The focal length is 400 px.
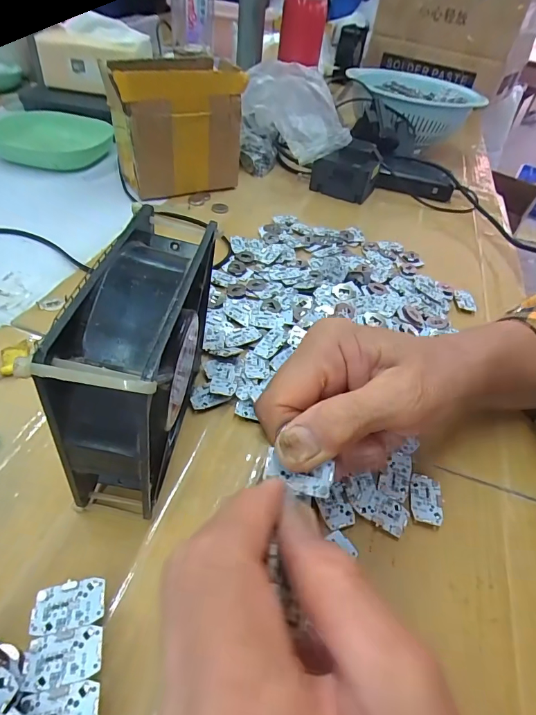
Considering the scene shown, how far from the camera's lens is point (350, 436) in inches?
6.51

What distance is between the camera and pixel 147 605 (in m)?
0.19

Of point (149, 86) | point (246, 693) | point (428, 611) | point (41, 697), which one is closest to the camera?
point (246, 693)

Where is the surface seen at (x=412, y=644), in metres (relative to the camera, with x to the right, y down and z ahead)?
(0.041, 0.081, 0.111)

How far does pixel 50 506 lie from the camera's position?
212 mm

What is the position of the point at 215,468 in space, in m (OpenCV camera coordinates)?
(-0.032, 0.067, 0.240)

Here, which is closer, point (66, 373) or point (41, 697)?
point (66, 373)

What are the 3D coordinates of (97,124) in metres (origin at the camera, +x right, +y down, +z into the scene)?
(-0.232, -0.317, 0.539)

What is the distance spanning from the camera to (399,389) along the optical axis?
172 mm

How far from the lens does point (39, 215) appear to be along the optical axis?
466 millimetres

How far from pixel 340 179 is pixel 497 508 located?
1.397ft

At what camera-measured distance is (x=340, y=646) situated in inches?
4.35

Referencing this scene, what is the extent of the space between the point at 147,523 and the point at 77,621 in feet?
0.17

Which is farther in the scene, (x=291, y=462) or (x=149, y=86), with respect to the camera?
(x=149, y=86)

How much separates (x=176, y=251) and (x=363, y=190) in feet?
1.25

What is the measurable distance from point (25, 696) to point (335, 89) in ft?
3.67

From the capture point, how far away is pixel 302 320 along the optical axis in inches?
12.41

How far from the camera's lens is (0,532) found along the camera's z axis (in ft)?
0.66

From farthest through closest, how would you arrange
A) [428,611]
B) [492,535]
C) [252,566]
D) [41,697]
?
1. [492,535]
2. [428,611]
3. [41,697]
4. [252,566]

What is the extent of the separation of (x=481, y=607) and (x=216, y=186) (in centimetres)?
48.1

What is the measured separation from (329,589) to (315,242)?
0.36 meters

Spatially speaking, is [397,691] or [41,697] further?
[41,697]

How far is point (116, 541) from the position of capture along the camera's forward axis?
205 mm
